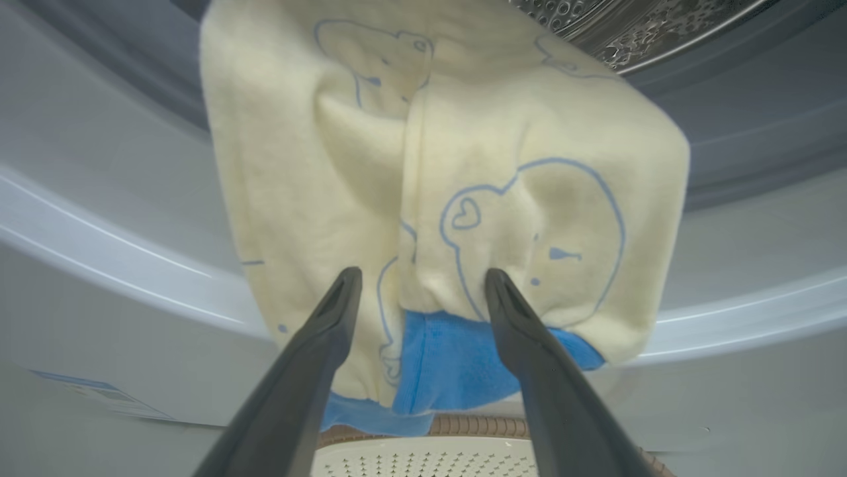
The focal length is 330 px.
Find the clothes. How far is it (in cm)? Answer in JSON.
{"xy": [464, 166], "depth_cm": 9.0}
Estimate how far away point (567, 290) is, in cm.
10.3
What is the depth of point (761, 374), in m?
0.15
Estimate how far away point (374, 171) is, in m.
0.09
